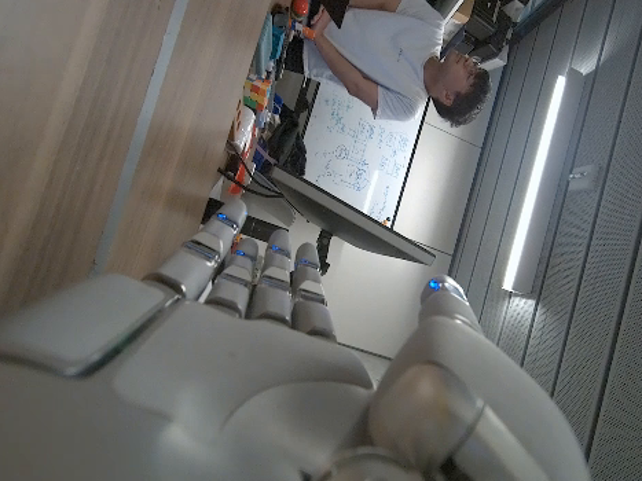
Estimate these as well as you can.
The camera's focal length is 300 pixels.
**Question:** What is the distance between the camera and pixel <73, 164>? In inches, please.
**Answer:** Somewhere near 7.1 inches.

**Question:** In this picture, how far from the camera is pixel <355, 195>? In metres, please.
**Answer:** Looks like 2.083 metres.

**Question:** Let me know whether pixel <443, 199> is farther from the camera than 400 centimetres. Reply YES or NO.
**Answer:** NO

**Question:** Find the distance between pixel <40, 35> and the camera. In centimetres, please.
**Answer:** Maybe 13.8 centimetres.

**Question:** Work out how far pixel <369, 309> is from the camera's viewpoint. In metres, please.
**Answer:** Close to 2.377 metres.

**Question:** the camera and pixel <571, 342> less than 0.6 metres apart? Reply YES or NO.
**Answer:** NO

